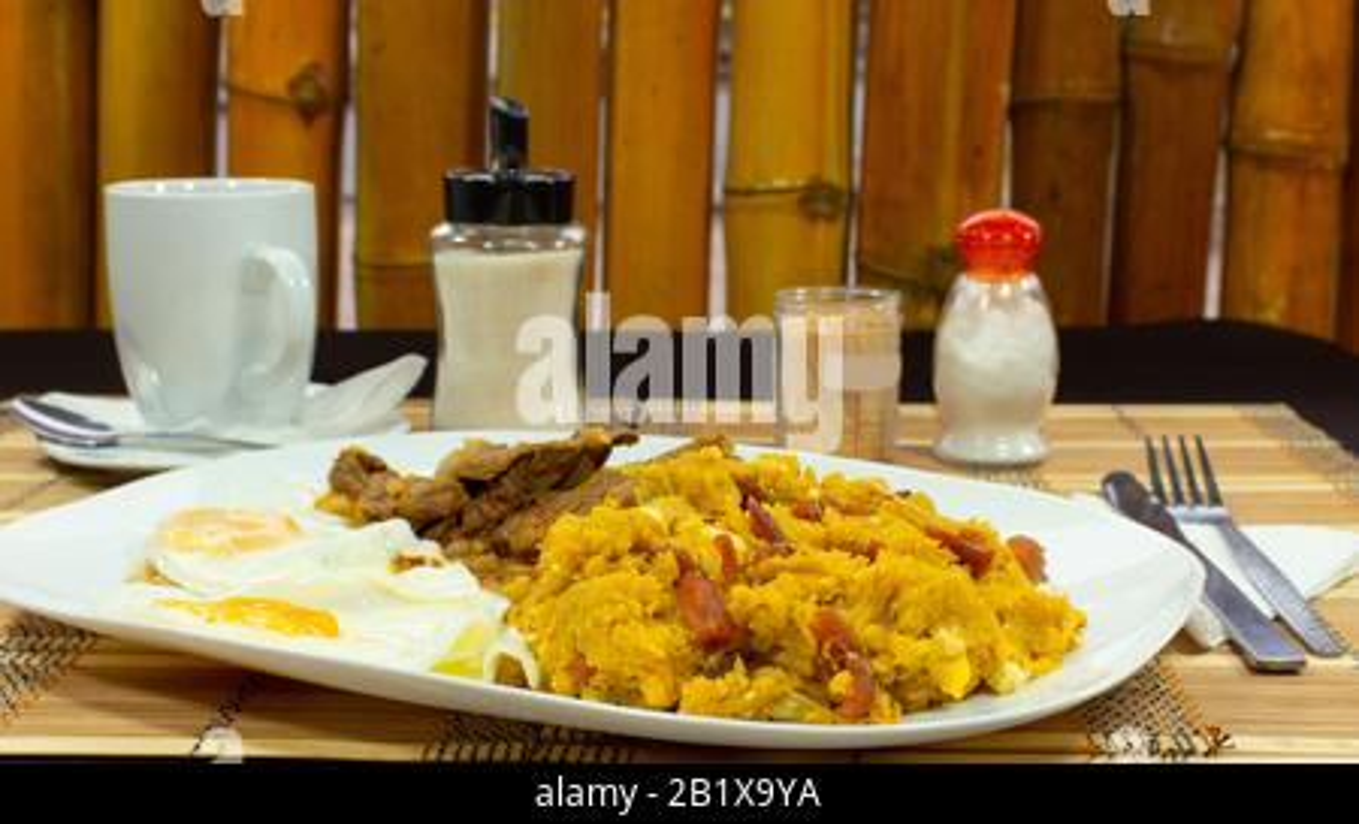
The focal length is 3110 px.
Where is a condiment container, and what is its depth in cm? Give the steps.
Pixel: (508, 288)
Opposite edges: (505, 427), (511, 101)
Apparent span = √((511 − 505)² + (427 − 101)²) = 326 px
Physical span ≈ 12.6 cm
Distance from the camera = focal length × physical span / apparent span = 3110 × 12.6 / 326 = 120.2 cm
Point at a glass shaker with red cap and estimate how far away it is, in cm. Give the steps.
Pixel: (995, 345)
Opposite edges: (992, 463), (1001, 209)
Apparent span = √((1001 − 992)² + (463 − 209)²) = 254 px
Physical span ≈ 9.8 cm
Distance from the camera = focal length × physical span / apparent span = 3110 × 9.8 / 254 = 120.0 cm
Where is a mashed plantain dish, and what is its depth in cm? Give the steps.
Pixel: (783, 599)
Opposite edges: (505, 587), (1079, 611)
Apparent span = √((1079 − 505)² + (611 − 587)²) = 575 px
Physical span ≈ 16.5 cm
Distance from the camera = focal length × physical span / apparent span = 3110 × 16.5 / 575 = 89.2 cm
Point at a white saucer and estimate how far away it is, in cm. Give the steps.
Pixel: (164, 457)
Opposite edges: (40, 442), (409, 430)
Apparent span = √((409 − 40)² + (442 − 430)²) = 369 px
Physical span ≈ 14.6 cm
Distance from the camera = focal length × physical span / apparent span = 3110 × 14.6 / 369 = 123.1 cm
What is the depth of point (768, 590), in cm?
88.2
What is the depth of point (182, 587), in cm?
95.6
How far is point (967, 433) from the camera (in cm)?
120.1
